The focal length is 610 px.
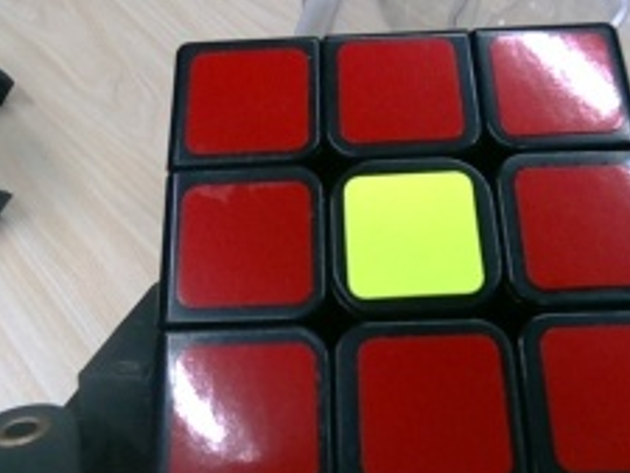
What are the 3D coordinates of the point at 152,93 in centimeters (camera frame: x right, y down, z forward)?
(-10.6, -9.3, 40.9)

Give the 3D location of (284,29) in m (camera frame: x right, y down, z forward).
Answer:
(-0.021, -0.147, 0.442)

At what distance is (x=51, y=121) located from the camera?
15.63 inches

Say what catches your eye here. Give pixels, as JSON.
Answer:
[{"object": "puzzle cube", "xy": [418, 261]}]

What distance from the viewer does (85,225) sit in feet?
1.153

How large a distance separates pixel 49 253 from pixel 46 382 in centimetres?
7.6

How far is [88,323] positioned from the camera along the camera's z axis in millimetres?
316

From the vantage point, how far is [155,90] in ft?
1.344

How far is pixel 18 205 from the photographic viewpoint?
36.0cm

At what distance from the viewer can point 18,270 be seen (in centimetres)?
33.6

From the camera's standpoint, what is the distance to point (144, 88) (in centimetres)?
41.1

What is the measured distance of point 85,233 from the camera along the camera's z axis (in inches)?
13.71
